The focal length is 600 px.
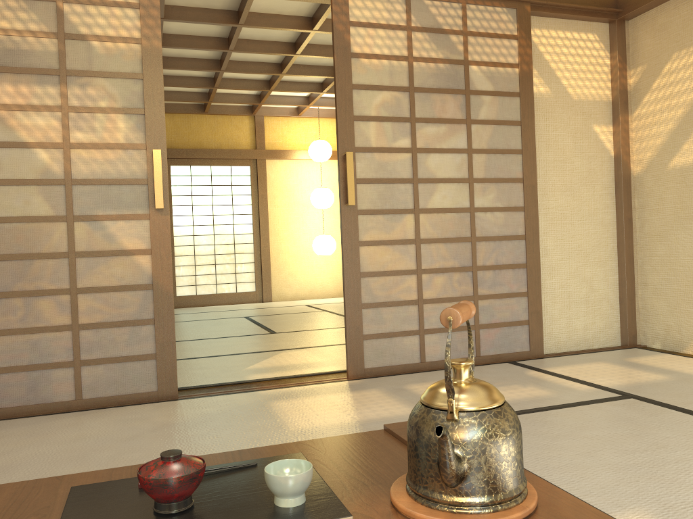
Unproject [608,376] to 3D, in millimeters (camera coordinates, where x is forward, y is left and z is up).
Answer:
(3200, -1398, -622)

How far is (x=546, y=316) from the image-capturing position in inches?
156

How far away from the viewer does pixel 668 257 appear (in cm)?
388

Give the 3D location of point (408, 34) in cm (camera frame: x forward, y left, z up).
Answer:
(354, -37, 133)

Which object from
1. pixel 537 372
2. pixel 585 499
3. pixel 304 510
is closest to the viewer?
pixel 304 510

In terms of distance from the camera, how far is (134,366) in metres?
3.07

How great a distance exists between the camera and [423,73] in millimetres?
3583

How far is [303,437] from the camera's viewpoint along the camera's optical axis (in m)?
2.36

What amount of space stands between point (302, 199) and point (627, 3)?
6.16m

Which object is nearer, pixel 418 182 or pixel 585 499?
pixel 585 499

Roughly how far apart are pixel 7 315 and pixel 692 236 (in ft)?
12.7

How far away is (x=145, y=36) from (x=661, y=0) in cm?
313

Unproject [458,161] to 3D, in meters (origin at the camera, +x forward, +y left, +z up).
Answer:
(3.65, -0.68, 0.60)

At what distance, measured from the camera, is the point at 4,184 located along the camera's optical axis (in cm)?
288

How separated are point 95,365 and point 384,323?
157 cm

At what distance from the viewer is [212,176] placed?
29.9 ft

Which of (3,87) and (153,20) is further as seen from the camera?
(153,20)

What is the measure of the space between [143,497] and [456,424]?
51 cm

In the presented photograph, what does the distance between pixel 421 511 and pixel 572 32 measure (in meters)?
3.97

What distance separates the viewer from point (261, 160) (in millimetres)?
9275

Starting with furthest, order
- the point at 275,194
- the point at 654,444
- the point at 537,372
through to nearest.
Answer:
the point at 275,194, the point at 537,372, the point at 654,444

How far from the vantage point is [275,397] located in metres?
3.04

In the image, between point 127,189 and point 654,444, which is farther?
point 127,189
